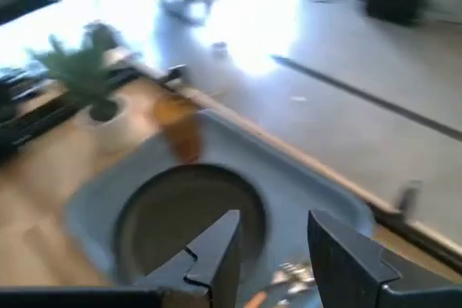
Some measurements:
Relative to my fingertips, how far to the side is the plate at (182, 221) in mm? A rough figure will do. Reply in plain English.
It comes to 124 millimetres to the left.
What forward distance along the gripper's axis separates the fingertips from the plate at (182, 221) in mm? A rough figure will do. Reply in plain English.
About 358 millimetres, forward only.
